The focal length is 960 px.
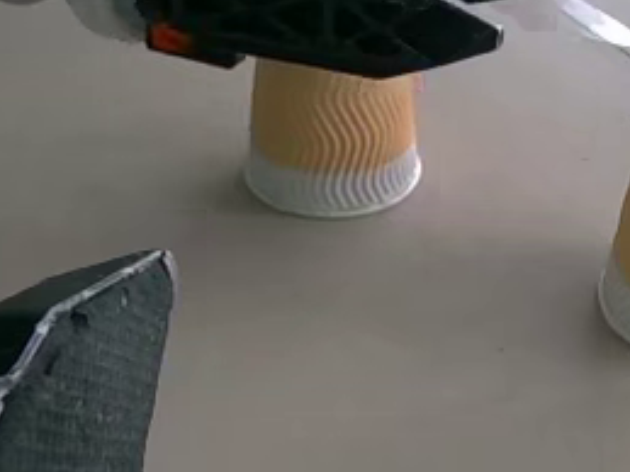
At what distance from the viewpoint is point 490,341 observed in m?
0.31

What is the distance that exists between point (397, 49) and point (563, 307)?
10.9 centimetres

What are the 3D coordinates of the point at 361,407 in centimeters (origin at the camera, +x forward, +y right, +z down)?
(28.9, 1.4, 5.1)

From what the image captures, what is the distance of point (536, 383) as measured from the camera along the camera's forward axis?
0.29 meters

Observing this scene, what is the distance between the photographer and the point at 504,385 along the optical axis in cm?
29.2

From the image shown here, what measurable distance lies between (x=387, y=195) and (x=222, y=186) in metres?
0.07

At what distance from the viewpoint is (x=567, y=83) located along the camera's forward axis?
454 mm

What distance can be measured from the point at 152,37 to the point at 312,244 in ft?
0.34

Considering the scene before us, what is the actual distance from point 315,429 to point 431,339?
5.1 cm

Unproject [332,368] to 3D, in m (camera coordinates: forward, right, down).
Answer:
(0.304, 0.006, 0.041)

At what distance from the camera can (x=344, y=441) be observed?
0.28 m

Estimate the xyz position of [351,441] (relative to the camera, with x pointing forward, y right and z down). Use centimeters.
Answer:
(27.9, 1.1, 5.9)

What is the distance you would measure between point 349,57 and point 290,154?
0.10 metres

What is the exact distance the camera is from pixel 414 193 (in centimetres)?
38.1

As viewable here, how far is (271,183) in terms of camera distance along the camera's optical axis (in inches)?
14.95

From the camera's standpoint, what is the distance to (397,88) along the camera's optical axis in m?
0.36

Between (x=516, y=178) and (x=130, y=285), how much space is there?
31.2cm

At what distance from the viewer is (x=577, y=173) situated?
0.39m
